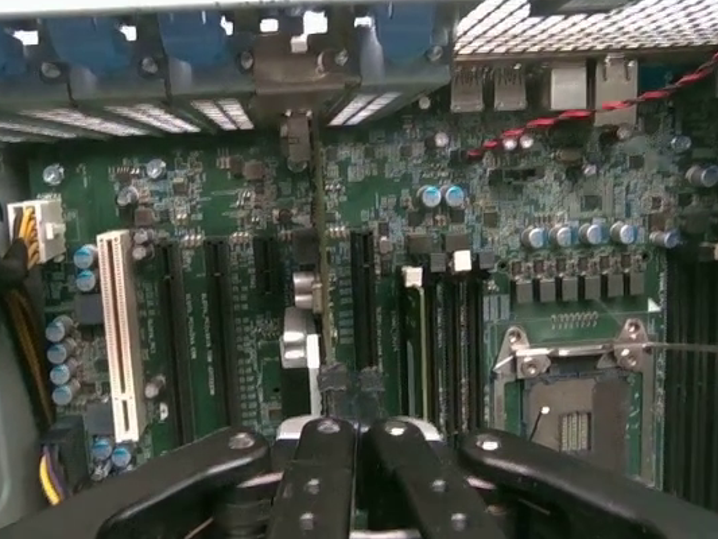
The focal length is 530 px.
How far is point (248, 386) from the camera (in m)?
0.233
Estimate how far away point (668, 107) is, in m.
0.233
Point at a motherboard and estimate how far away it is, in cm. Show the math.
Location: (451, 267)
Edge pixels: (43, 280), (666, 284)
Span in the image = √((666 - 43)² + (284 - 280)²) = 623 px
Actual span ≈ 27.6 cm
Distance = focal length × actual span / span in the image = 530 × 27.6 / 623 = 23.5 cm
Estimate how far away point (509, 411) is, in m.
0.240
